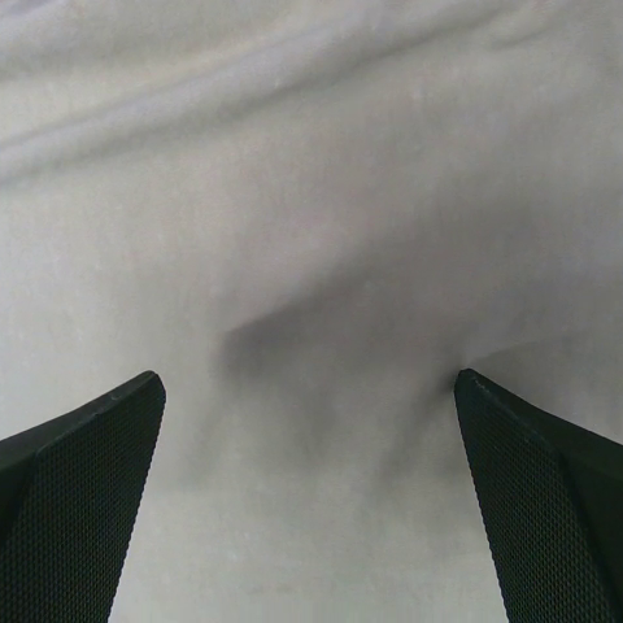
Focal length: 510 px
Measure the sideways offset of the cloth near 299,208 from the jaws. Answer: 2 millimeters left
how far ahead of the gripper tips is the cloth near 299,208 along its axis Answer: 43 millimeters
